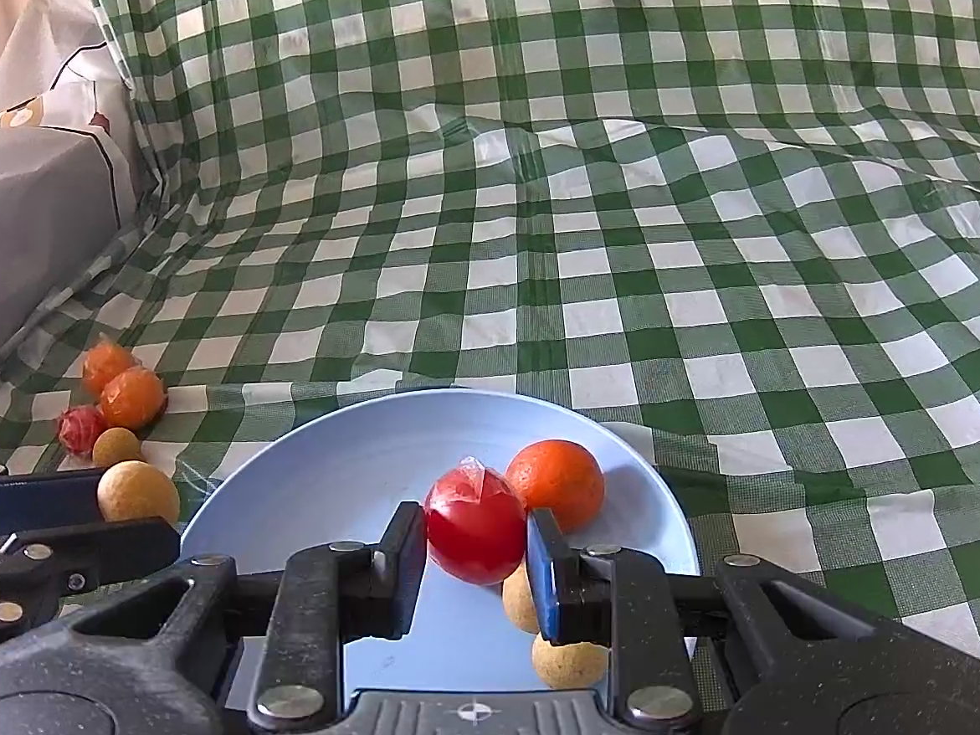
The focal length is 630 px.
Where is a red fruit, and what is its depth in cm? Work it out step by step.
Location: (475, 516)
Edge pixels: (438, 562), (512, 488)
Span in the image = sqrt((512 - 438)**2 + (562 - 488)**2) = 105 px
Real span ~ 2.6 cm
Depth = focal length * real span / span in the image = 630 * 2.6 / 105 = 15.6 cm
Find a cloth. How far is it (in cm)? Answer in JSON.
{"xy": [745, 138], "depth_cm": 45.6}
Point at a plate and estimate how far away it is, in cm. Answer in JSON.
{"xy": [336, 478], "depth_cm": 28.0}
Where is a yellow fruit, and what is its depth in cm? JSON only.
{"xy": [131, 490], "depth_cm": 17.1}
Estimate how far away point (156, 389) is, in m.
0.34
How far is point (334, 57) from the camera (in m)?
0.57
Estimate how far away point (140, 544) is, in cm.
15.7
